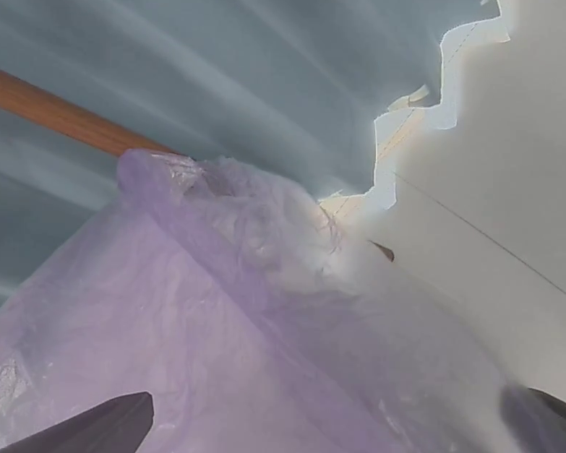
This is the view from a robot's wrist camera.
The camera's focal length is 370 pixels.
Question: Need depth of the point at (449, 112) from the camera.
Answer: 0.623 m.

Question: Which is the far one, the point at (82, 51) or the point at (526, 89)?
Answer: The point at (526, 89).

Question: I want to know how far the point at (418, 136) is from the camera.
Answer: 0.657 m.

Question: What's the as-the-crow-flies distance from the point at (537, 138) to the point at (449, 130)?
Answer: 0.160 m.

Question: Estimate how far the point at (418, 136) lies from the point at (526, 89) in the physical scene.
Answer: 0.212 m.

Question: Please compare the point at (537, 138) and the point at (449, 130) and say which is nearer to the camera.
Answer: The point at (537, 138).

